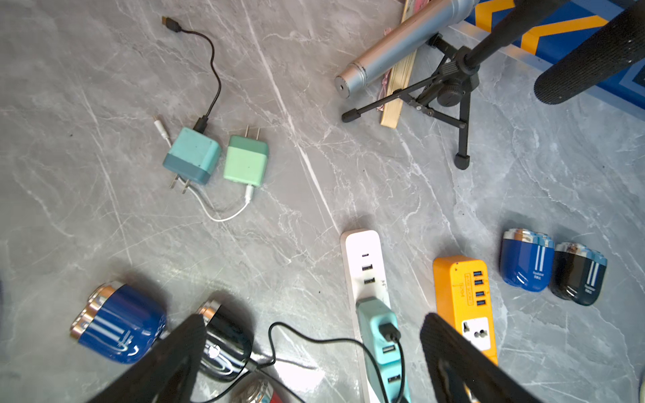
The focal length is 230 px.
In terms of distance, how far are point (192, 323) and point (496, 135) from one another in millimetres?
402

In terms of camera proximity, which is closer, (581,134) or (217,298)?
(217,298)

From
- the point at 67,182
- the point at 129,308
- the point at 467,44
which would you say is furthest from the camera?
the point at 467,44

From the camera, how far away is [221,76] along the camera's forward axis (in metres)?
0.271

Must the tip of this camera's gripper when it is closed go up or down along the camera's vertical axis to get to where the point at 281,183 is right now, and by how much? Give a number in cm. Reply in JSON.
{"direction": "up", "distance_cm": 6.6}

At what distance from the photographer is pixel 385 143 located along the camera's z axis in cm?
29.4

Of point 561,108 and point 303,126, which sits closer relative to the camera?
point 303,126

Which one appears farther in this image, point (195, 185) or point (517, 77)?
point (517, 77)

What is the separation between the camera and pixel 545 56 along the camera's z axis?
0.358 metres

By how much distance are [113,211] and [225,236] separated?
12.0cm

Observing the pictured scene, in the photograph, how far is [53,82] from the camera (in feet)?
0.804

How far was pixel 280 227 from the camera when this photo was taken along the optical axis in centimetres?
26.7

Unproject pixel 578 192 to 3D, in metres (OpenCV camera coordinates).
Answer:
(0.388, -0.007, 0.332)

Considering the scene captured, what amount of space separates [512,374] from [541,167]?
26.8 cm

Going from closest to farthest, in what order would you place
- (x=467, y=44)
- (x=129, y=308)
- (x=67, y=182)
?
(x=129, y=308) → (x=67, y=182) → (x=467, y=44)

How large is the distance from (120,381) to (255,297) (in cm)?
20.7

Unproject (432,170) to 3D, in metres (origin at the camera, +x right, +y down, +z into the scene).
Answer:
(0.156, -0.034, 0.300)

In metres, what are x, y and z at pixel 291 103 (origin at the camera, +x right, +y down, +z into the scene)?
(-0.030, -0.109, 0.280)

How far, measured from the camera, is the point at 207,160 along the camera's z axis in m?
0.237

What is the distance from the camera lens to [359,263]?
25.1 centimetres

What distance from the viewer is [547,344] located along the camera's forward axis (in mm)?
307

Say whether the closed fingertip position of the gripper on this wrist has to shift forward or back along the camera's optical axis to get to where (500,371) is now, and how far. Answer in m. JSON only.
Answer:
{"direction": "back", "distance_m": 0.027}

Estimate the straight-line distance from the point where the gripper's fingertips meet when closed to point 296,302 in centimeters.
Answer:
18.1

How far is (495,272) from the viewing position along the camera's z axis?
0.303 m

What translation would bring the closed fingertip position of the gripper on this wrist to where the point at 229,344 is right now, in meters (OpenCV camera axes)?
(-0.084, 0.084, 0.127)

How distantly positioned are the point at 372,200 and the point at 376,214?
1.8 centimetres

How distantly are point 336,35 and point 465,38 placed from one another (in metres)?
0.190
